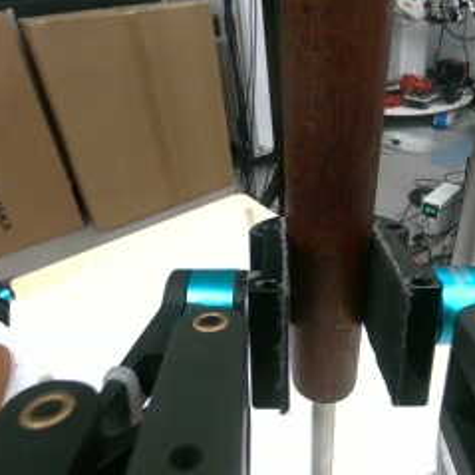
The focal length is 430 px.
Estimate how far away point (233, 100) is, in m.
2.244
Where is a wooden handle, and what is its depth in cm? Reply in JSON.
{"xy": [336, 30], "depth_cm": 7.1}
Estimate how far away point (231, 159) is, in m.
2.323
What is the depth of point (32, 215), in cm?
191.0
